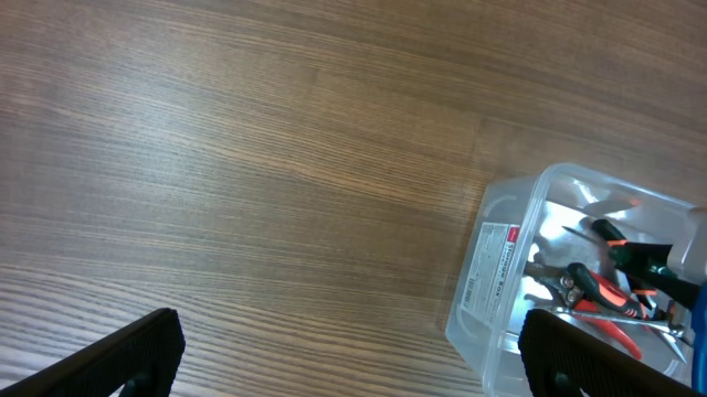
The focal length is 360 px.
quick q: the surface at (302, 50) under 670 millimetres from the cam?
yes

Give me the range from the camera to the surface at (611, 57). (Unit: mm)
374 millimetres

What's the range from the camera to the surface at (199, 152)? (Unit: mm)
310 millimetres

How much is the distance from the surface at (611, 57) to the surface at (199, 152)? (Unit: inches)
16.7 inches

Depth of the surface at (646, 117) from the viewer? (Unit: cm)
38.3 centimetres

